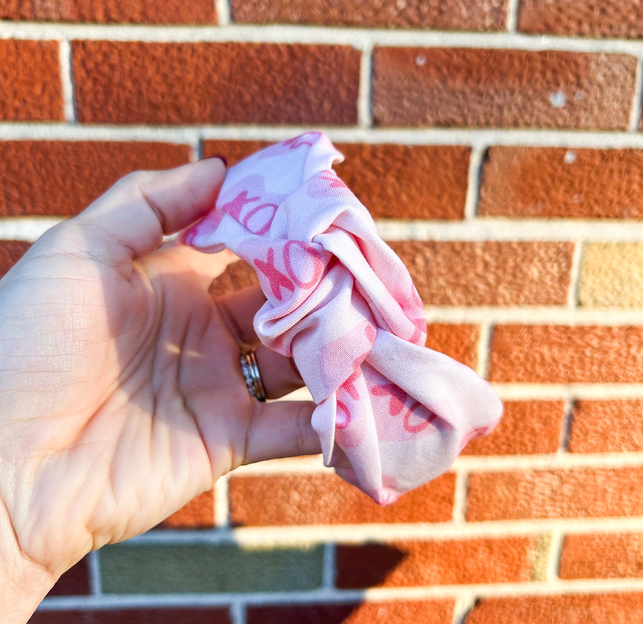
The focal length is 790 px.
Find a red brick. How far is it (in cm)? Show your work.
Position in the image: (215, 83)
Edge pixels: (74, 78), (356, 85)
Apparent size = sqrt((356 - 74)^2 + (85 - 78)^2) = 282 px
Real size ≈ 19.3 cm
Depth = focal length * real size / apparent size = 790 * 19.3 / 282 = 54.1 cm
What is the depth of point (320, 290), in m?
0.443
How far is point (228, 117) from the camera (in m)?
0.545
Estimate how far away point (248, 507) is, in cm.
63.5
